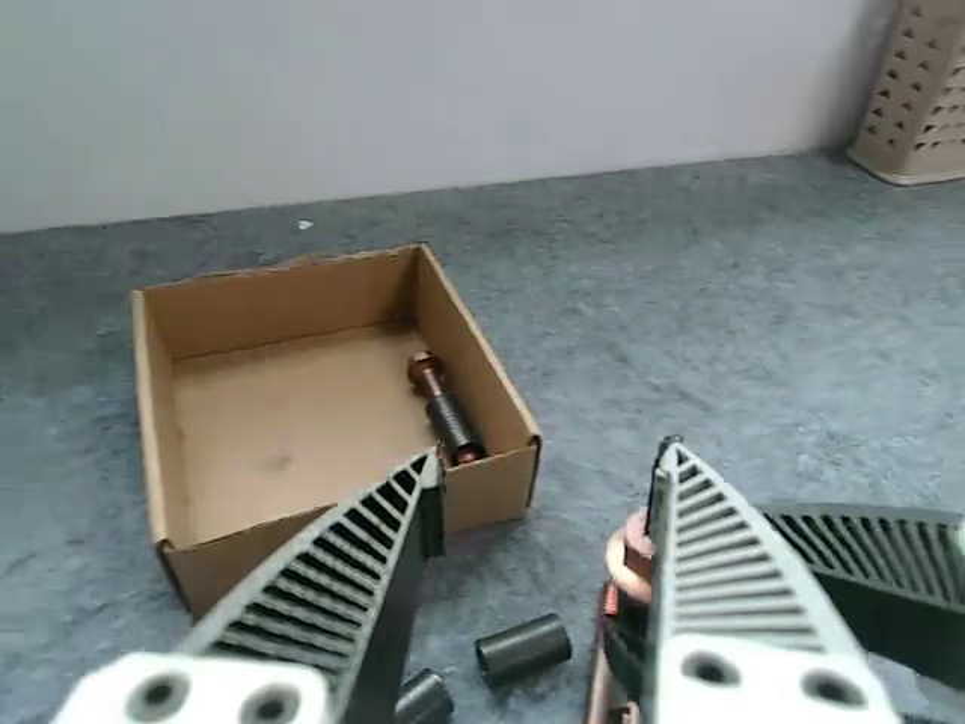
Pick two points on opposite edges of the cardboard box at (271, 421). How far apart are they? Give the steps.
Actual size ≈ 15.0 cm
Edges: (144, 460), (491, 354)
Apparent size = sqrt((491 - 144)^2 + (460 - 354)^2) = 363 px
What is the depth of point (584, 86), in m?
0.509
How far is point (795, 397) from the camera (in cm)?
38.6
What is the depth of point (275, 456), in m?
0.328
